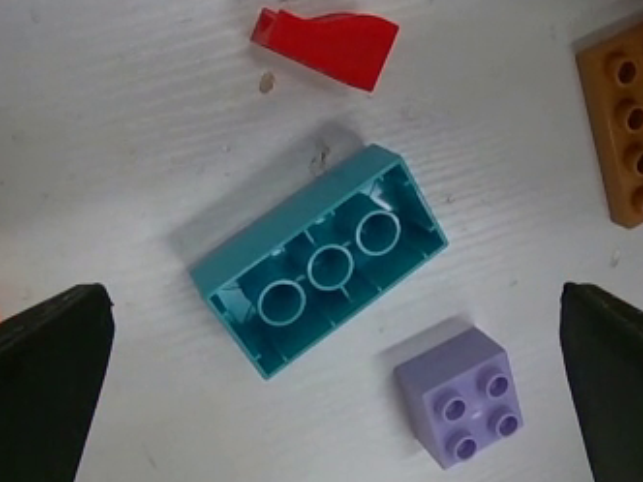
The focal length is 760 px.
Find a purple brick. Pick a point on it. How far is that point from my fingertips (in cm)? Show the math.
Where the fingertips would meet: at (330, 300), depth ≈ 14.9 cm
Purple brick: at (459, 391), depth ≈ 23.6 cm
Ahead = object depth − fingertip depth = 23.6 − 14.9 = 8.7 cm
Right of the fingertips ≈ 3.7 cm
Down from the fingertips ≈ 3.8 cm
Total distance = √(ahead² + right² + down²) = √(8.7² + 3.7² + 3.8²) = 10.2 cm
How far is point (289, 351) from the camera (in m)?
0.20
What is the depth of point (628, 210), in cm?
25.5
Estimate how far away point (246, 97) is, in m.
0.20
